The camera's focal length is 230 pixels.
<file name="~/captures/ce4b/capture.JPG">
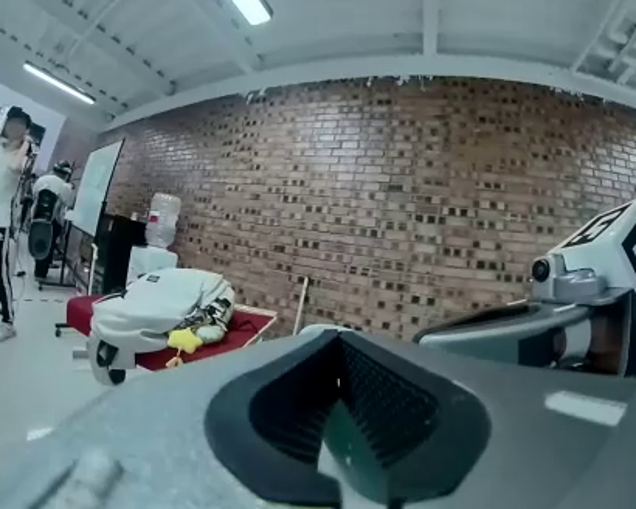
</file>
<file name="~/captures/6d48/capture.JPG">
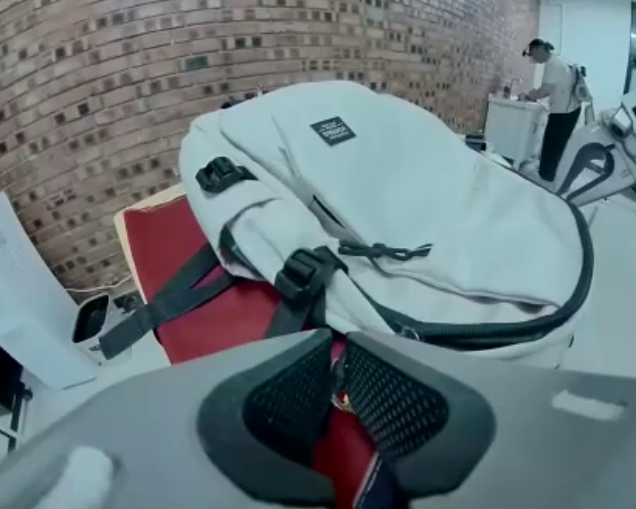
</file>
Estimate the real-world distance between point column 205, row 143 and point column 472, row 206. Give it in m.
0.29 m.
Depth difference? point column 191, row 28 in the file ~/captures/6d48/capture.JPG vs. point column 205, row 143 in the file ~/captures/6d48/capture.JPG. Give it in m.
0.36 m.
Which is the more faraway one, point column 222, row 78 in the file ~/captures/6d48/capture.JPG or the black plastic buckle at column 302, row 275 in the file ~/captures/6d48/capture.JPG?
Point column 222, row 78 in the file ~/captures/6d48/capture.JPG.
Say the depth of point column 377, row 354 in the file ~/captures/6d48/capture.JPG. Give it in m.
0.09 m.
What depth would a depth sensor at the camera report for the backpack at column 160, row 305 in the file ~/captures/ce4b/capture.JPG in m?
0.65 m.
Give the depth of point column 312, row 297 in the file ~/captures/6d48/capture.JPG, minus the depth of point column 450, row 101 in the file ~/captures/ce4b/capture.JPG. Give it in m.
-1.08 m.
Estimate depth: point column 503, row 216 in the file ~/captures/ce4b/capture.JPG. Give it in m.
1.12 m.
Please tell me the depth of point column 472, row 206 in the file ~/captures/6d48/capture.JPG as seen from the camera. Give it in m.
0.21 m.
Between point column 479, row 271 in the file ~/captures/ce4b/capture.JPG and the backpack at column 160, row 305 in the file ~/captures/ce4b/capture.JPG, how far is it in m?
1.48 m.
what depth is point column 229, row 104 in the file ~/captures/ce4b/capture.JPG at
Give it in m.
1.90 m.
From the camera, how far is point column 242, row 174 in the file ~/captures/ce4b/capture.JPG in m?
1.76 m.
